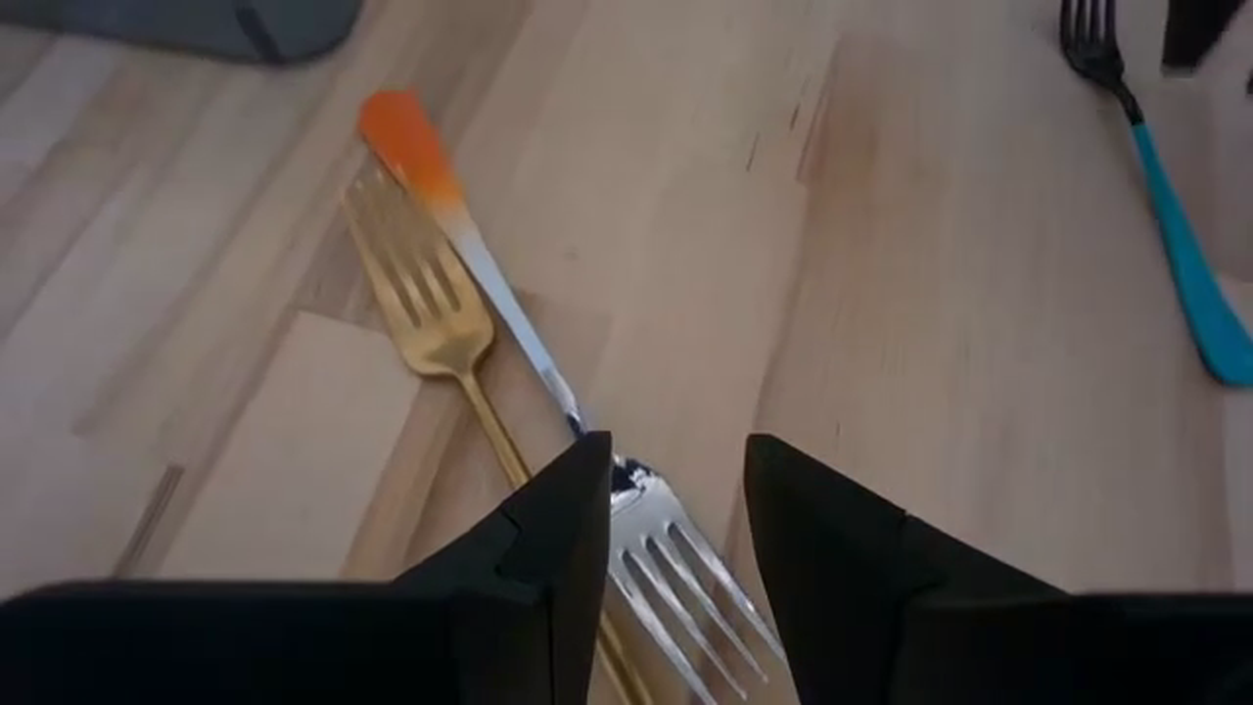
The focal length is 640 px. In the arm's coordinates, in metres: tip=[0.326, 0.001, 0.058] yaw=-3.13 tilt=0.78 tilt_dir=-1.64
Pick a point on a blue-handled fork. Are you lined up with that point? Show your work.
Blue-handled fork: pixel (1206, 302)
Spot straight below the gripper: (652, 528)
Gap right in the image ~ 0.181 m
Gap up in the image ~ 0.072 m
Image right, in the arm's axes = (cos(yaw), sin(yaw)) = (cos(-3.13), sin(-3.13)) = (-1.000, -0.012)
Image up, in the arm's axes = (-sin(yaw), cos(yaw)) = (0.012, -1.000)
Move = gap right * image right + gap up * image up = 0.181 * (-1.000, -0.012) + 0.072 * (0.012, -1.000) = (-0.180, -0.074) m
New position = tip + move = (0.326, 0.001) + (-0.180, -0.074) = (0.146, -0.073) m
Distance to move = sqrt((-0.180)**2 + (-0.074)**2) = 0.195 m
Lined up (within 0.02 m)? 0.195 >= 0.02, so no
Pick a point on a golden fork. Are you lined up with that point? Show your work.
Golden fork: pixel (433, 306)
Spot straight below the gripper: (652, 528)
Gap right in the image ~ -0.063 m
Gap up in the image ~ 0.062 m
Image right, in the arm's axes = (cos(yaw), sin(yaw)) = (cos(-3.13), sin(-3.13)) = (-1.000, -0.012)
Image up, in the arm's axes = (-sin(yaw), cos(yaw)) = (0.012, -1.000)
Move = gap right * image right + gap up * image up = -0.063 * (-1.000, -0.012) + 0.062 * (0.012, -1.000) = (0.064, -0.061) m
New position = tip + move = (0.326, 0.001) + (0.064, -0.061) = (0.390, -0.060) m
Distance to move = sqrt(0.064**2 + (-0.061)**2) = 0.088 m
Lined up (within 0.02 m)? 0.088 >= 0.02, so no
